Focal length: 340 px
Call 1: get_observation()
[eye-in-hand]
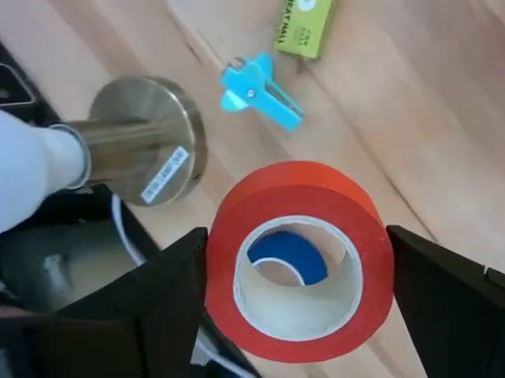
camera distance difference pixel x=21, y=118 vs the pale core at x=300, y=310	6.6 in
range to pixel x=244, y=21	8.5 in
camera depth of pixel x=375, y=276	3.8 in
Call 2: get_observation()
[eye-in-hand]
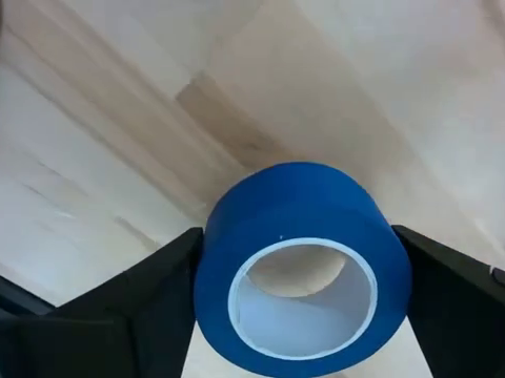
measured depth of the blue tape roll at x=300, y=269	5.2 in
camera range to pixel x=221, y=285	3.4 in
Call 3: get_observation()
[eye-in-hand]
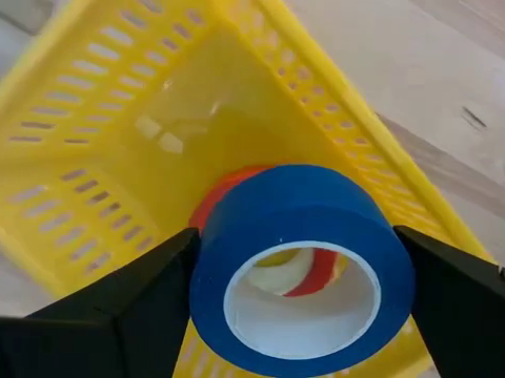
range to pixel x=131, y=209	6.6 in
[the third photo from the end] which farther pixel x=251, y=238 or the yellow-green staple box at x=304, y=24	the yellow-green staple box at x=304, y=24
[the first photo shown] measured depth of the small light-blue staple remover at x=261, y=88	7.5 in
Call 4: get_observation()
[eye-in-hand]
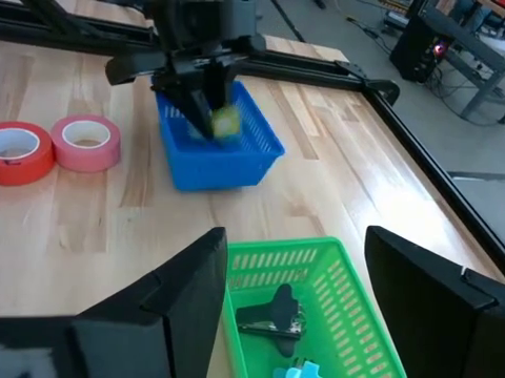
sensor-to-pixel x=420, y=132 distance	102.9 in
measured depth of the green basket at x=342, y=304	11.1 in
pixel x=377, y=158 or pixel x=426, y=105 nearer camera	pixel x=377, y=158
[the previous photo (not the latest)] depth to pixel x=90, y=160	6.4 in
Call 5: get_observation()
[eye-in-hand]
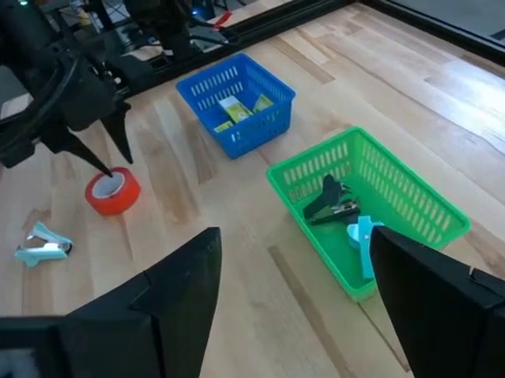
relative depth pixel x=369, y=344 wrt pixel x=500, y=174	-2.8 in
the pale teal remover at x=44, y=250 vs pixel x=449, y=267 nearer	pixel x=449, y=267
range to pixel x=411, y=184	11.9 in
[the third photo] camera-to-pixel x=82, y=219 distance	5.7 in
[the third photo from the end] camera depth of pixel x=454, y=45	5.4 in
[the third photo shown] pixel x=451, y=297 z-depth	2.9 in
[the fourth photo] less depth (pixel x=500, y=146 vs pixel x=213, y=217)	pixel x=213, y=217
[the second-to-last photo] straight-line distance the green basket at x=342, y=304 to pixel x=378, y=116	17.1 in
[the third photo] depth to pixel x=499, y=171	5.9 in
